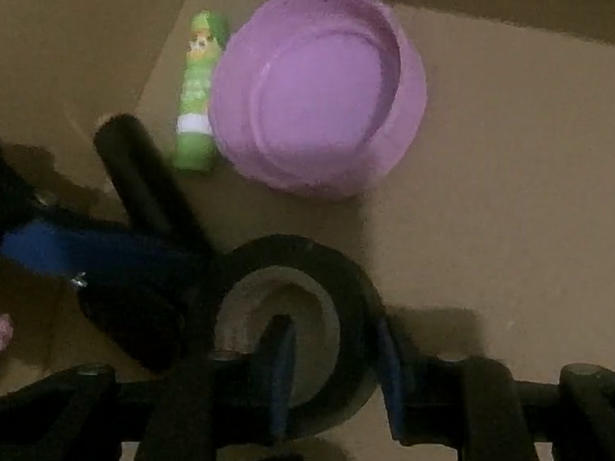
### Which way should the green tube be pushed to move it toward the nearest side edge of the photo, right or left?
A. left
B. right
A

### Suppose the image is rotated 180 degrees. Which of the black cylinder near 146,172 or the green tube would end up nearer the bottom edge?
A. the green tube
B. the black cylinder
A

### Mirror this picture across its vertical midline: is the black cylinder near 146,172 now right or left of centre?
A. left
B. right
B

